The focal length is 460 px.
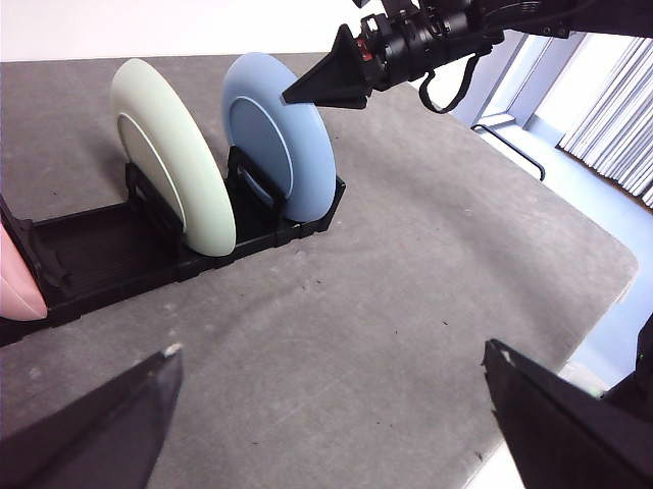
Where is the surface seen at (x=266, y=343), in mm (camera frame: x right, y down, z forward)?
(-68, 100, 465)

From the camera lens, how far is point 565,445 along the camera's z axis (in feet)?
0.282

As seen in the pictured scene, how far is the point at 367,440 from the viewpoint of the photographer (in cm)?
42.6

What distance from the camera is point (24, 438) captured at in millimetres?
79

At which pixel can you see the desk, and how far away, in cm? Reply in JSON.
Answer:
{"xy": [409, 266], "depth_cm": 63.2}

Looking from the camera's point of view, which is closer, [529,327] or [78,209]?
[78,209]

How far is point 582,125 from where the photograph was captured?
3261mm

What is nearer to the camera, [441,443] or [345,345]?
[441,443]

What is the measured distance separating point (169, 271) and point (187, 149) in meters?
0.156

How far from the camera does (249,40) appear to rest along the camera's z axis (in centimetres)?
93.1

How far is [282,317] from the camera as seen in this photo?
49.5 centimetres

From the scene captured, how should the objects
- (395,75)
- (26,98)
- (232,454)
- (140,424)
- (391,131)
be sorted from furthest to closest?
(391,131), (26,98), (395,75), (232,454), (140,424)

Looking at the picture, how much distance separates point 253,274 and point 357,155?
357 mm

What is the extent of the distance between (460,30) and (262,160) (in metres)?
0.242

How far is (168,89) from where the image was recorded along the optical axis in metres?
0.369

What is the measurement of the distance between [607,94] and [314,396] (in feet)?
11.181

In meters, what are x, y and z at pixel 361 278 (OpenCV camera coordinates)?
(0.034, 0.043, 0.584)

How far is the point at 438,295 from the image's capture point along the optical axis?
60.7cm
